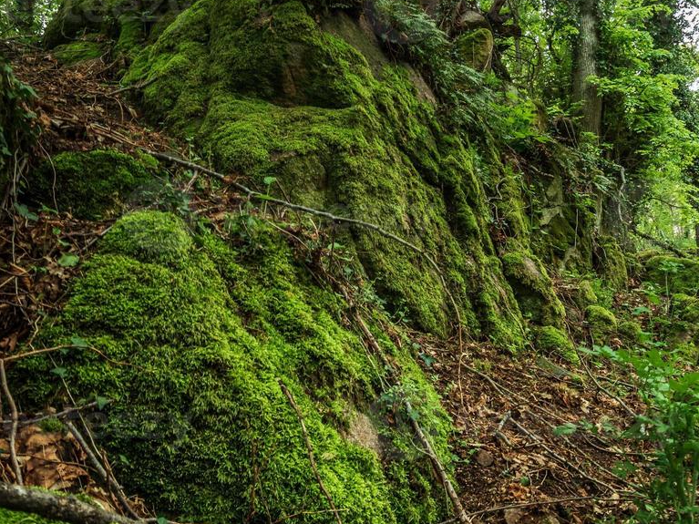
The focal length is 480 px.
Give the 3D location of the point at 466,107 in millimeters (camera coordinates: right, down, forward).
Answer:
(1823, -2386, 7134)

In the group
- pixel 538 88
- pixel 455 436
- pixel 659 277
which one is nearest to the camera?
pixel 455 436

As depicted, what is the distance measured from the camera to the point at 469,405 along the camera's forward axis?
392 cm

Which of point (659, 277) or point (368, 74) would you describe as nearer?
point (368, 74)

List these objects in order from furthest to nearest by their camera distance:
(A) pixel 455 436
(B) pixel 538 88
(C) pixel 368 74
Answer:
(B) pixel 538 88
(C) pixel 368 74
(A) pixel 455 436

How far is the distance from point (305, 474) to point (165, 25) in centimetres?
616

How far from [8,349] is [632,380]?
18.5 ft

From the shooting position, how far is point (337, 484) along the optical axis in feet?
8.13

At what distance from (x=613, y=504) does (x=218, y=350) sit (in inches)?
107

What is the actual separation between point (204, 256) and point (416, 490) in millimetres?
1891

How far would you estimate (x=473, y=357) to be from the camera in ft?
15.3

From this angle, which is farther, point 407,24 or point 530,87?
point 530,87

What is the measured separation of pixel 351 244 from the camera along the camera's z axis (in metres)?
4.22

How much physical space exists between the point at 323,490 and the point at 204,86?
13.3 ft

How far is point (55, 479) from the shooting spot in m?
1.89

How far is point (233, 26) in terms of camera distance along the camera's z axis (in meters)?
5.16

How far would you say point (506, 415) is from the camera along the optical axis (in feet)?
12.7

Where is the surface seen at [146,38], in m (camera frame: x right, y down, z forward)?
(-2.69, -3.01, 6.56)

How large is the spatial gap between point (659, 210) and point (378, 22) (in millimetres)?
14036

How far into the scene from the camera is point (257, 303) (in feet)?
9.96

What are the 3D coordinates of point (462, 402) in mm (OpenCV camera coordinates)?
(949, 1144, 3915)

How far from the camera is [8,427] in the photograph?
1980 millimetres

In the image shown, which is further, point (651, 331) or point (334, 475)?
point (651, 331)
